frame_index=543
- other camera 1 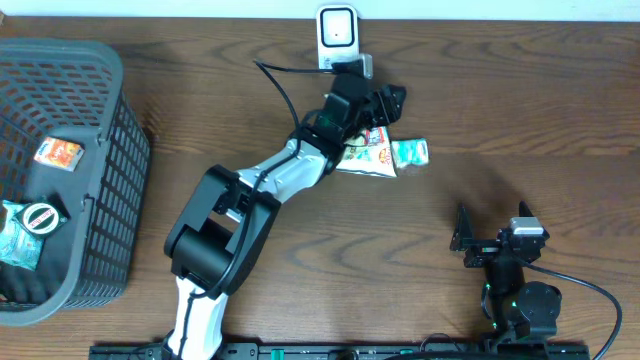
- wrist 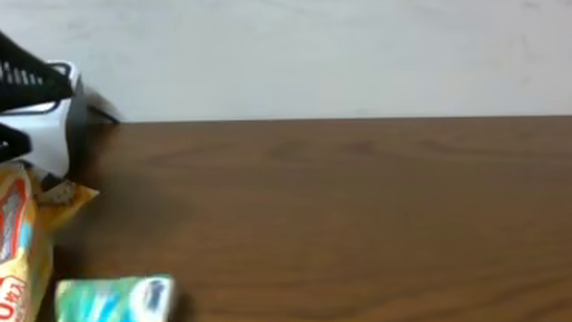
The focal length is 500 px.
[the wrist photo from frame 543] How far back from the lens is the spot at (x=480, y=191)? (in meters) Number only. 0.47
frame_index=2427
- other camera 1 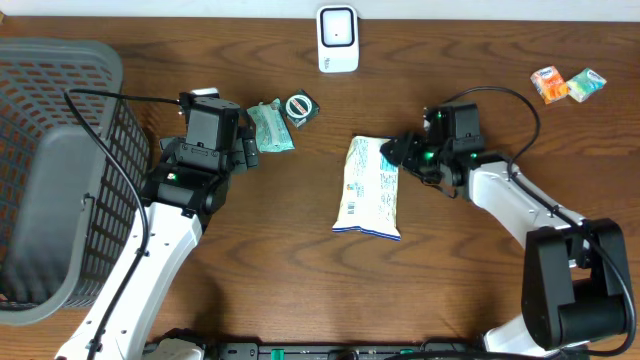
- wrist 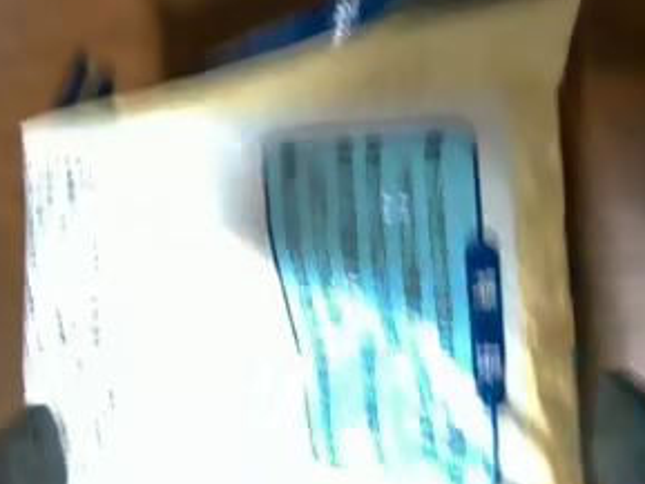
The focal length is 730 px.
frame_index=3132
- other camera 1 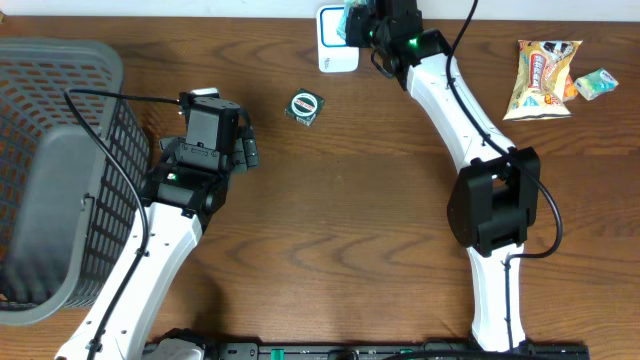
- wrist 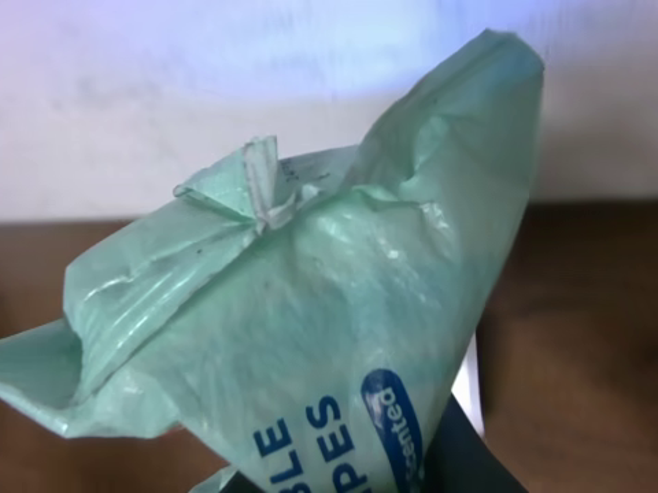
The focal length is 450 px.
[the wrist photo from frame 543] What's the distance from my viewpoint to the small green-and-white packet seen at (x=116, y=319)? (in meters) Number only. 0.29
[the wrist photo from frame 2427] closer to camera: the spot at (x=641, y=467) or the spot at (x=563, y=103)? spot at (x=641, y=467)
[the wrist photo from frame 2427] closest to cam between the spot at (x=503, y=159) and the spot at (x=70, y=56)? spot at (x=503, y=159)
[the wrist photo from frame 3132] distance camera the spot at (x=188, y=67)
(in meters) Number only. 0.23
